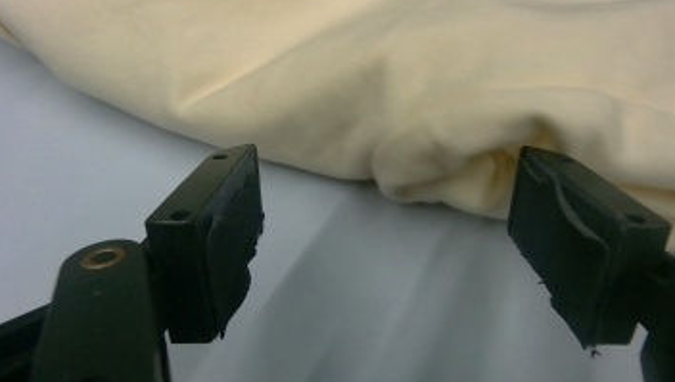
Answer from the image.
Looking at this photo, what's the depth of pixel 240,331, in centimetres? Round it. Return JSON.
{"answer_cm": 11}
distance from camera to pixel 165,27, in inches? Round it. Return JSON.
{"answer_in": 5}
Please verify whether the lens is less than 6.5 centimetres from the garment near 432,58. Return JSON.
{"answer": false}
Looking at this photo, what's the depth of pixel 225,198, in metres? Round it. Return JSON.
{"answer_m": 0.08}
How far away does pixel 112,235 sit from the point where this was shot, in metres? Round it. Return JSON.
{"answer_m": 0.13}
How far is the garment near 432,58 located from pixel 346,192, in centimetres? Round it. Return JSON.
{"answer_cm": 5}
